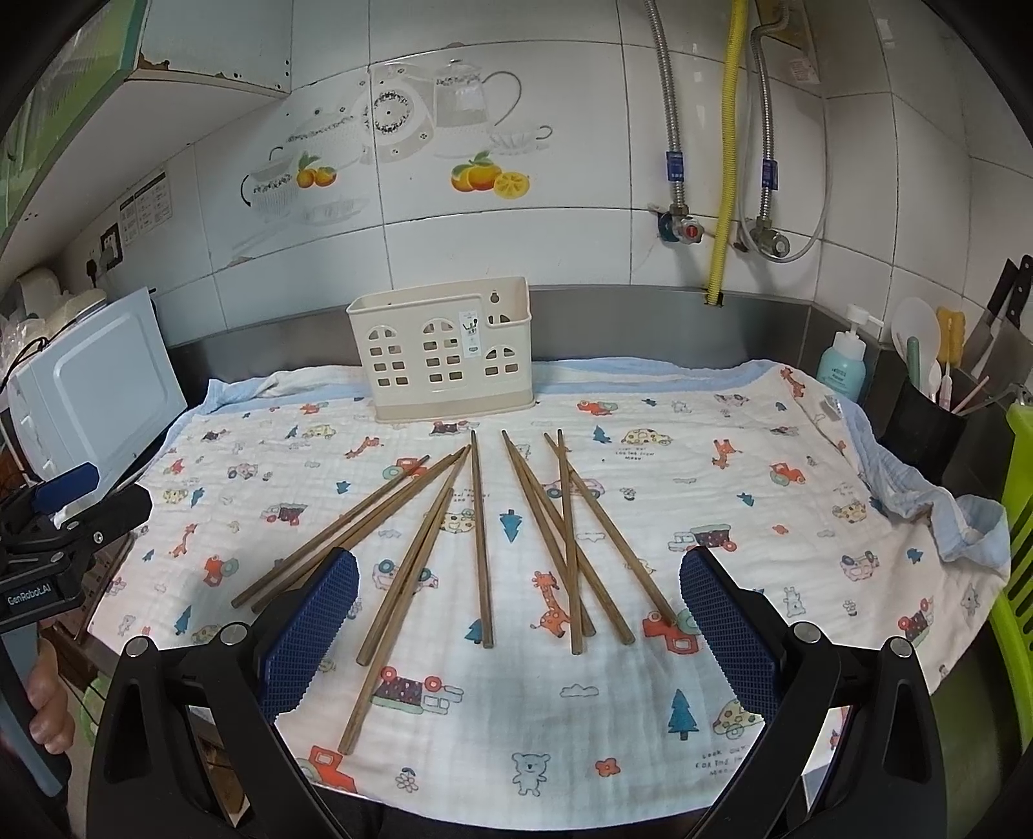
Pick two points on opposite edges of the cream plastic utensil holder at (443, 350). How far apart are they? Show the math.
Real size ≈ 15.6 cm
Edges: (435, 285), (454, 417)
Size in pixels = √((454 − 435)² + (417 − 285)²) = 133 px
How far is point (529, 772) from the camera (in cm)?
15.8
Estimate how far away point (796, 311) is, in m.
0.477
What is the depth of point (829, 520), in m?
0.276
